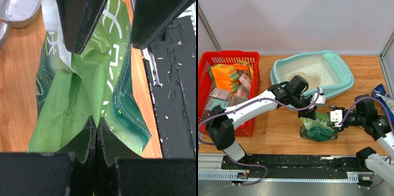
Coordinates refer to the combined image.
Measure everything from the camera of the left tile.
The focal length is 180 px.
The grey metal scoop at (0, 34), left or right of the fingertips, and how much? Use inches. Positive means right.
-6.0

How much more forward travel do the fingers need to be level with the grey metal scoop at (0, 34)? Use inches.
6.7

